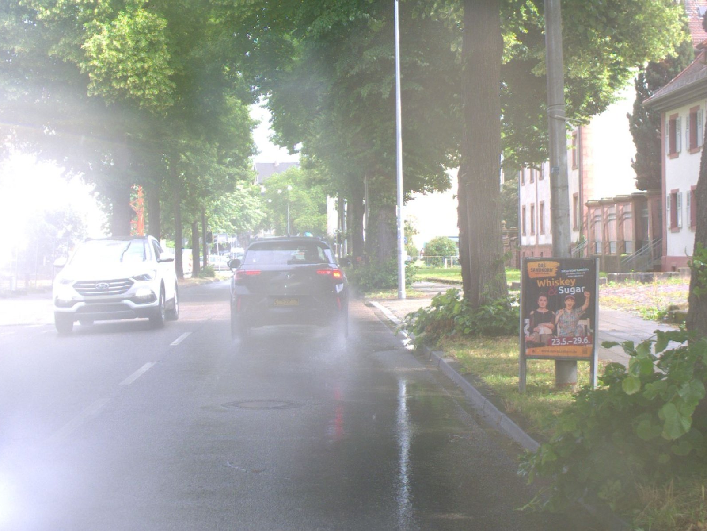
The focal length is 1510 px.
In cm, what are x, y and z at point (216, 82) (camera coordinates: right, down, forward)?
(-525, -692, 5777)

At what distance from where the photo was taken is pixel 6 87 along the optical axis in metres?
45.1

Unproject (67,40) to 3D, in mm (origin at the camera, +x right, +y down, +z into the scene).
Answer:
(-8499, -6630, 44859)

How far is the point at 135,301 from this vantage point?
26.3m

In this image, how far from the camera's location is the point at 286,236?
71.1 feet

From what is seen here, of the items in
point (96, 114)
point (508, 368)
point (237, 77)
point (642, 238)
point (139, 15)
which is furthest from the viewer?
point (642, 238)

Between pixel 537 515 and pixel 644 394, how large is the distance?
1072mm

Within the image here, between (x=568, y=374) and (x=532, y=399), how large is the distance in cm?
73

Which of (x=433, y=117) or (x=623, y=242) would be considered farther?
(x=623, y=242)

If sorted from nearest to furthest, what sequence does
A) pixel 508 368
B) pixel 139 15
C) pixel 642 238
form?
pixel 508 368 < pixel 139 15 < pixel 642 238

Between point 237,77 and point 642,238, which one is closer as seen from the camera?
point 237,77

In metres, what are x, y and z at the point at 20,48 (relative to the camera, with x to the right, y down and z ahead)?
(-9.83, -6.36, 44.50)

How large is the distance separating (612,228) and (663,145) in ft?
43.0

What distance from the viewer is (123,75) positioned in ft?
137

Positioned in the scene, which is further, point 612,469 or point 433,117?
point 433,117

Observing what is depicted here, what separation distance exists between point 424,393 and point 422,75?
2376cm

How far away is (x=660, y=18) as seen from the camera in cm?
2525

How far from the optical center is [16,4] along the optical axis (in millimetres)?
44934

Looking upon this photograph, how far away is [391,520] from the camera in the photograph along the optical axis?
8.22 meters

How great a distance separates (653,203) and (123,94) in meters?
32.2

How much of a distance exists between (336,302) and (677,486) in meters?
14.1

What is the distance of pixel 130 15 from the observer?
42.7 metres

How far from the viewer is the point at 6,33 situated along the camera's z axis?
43.9 meters
